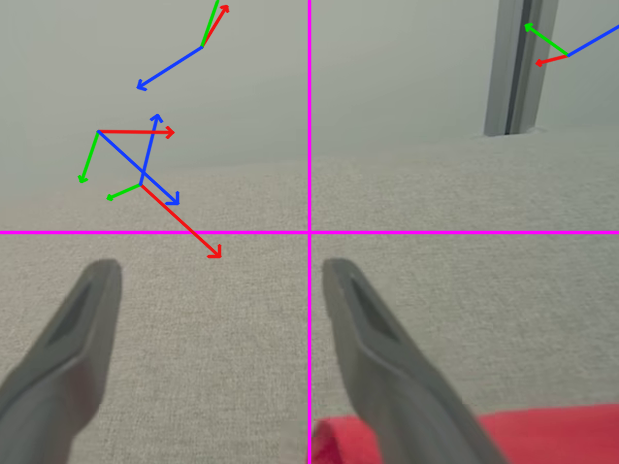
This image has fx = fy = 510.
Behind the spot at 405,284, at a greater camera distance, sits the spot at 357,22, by 35.7 cm.
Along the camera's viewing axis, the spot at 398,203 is 33.8 cm out.
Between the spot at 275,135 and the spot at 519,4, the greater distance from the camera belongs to the spot at 275,135.
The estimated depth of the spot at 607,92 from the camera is 71.0 cm.
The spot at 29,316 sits 27.3 cm from the camera.
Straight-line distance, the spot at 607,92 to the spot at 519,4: 20.0 cm.
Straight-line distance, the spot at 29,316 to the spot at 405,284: 20.8 cm.
